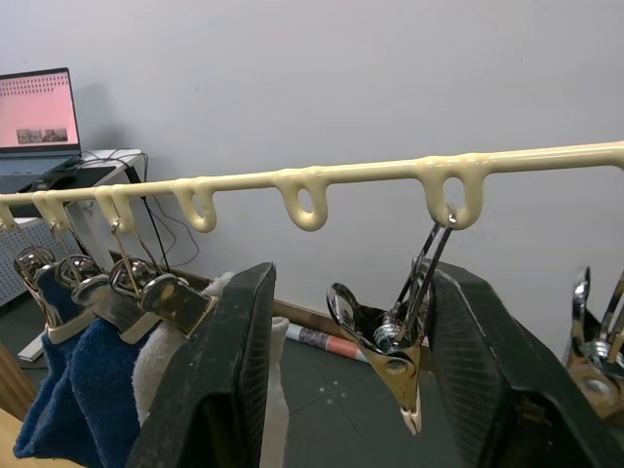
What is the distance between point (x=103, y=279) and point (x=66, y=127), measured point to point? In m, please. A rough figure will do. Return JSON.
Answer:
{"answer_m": 1.12}
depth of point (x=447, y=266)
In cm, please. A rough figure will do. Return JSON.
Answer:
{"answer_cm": 9}
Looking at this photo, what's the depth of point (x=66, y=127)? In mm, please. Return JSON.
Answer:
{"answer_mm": 1036}
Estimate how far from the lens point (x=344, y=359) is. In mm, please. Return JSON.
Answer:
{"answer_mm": 1164}
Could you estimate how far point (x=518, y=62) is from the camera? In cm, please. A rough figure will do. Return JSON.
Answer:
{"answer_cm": 66}
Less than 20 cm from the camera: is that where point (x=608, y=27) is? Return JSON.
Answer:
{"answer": false}
